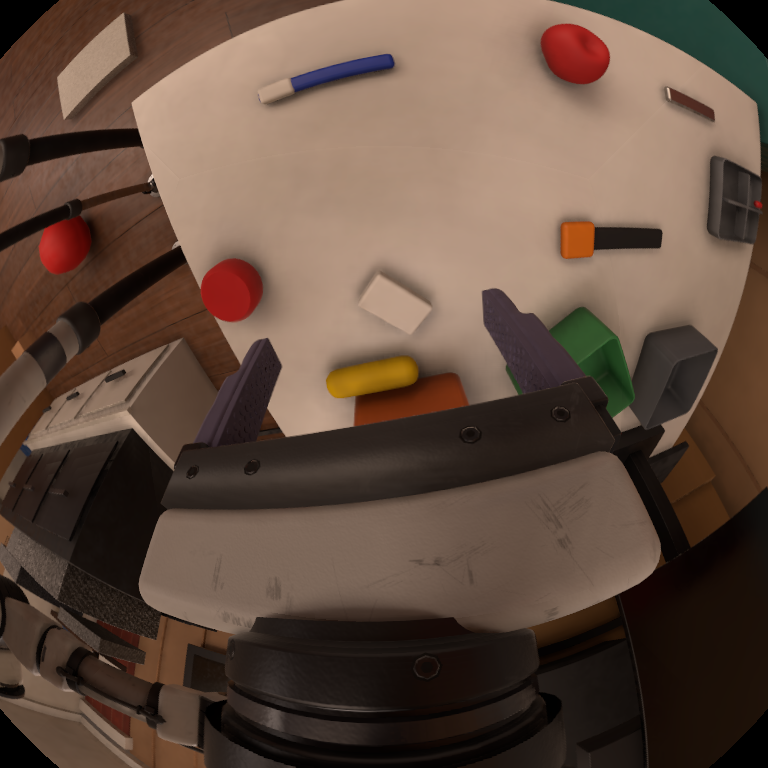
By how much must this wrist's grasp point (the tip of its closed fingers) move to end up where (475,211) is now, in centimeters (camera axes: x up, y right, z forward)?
(10.6, 7.6, 5.2)

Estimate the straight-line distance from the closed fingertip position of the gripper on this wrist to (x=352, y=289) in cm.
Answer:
10.8

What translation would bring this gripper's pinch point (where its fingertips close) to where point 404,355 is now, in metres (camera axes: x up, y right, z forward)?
(-0.001, 0.024, 0.130)

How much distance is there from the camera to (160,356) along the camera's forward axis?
98.9 centimetres

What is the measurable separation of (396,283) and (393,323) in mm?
35

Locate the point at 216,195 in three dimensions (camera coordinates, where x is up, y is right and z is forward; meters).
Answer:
(0.149, -0.132, 0.181)

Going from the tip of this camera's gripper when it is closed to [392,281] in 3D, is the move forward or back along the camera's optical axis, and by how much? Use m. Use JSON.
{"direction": "forward", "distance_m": 0.078}

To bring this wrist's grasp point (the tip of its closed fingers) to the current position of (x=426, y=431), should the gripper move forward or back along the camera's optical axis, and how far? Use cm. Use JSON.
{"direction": "back", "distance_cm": 8.7}

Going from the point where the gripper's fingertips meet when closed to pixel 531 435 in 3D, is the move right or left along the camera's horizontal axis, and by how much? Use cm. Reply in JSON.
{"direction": "right", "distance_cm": 3.4}

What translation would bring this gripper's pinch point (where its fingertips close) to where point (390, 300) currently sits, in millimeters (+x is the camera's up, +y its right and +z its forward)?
(39, 10, 86)

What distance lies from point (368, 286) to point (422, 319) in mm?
53

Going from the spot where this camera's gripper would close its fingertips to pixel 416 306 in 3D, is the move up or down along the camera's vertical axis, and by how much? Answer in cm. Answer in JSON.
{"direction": "up", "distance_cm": 3.5}

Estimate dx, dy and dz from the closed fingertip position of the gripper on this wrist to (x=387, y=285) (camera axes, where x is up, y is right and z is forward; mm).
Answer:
(49, 7, 78)

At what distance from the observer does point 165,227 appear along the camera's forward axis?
2.580 ft

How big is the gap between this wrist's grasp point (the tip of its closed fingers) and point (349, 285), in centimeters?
10.8

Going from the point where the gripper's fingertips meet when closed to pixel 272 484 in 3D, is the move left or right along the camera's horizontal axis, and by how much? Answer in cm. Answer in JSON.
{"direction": "left", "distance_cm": 2.0}

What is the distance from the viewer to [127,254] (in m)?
0.817

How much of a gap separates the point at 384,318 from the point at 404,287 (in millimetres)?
31

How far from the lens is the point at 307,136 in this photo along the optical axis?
161mm

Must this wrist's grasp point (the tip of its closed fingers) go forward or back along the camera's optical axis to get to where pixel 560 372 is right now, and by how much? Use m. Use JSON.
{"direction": "back", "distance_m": 0.067}
